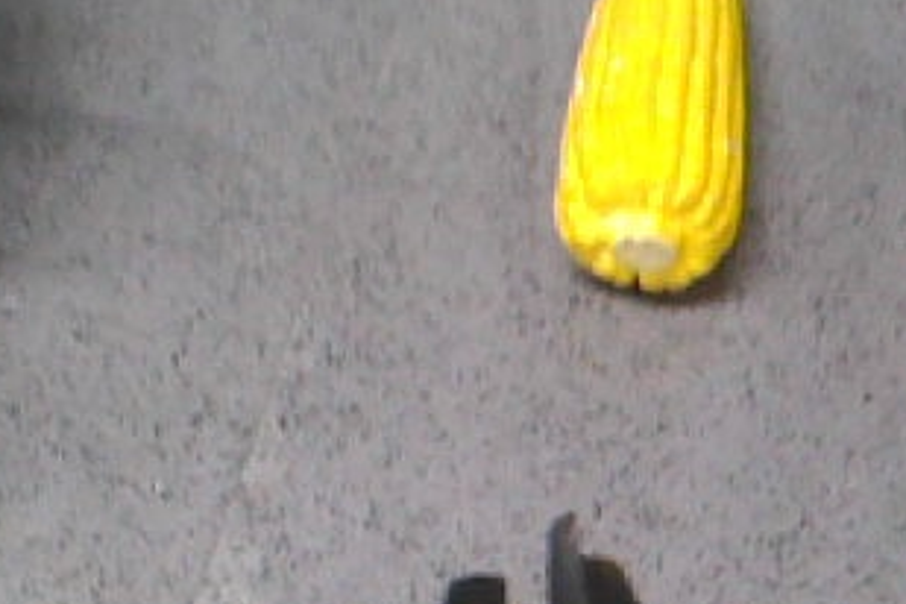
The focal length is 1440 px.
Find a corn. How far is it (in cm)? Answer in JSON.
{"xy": [649, 194], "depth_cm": 38.0}
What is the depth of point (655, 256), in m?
0.383
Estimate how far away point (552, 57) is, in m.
0.485
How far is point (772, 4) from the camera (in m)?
0.507
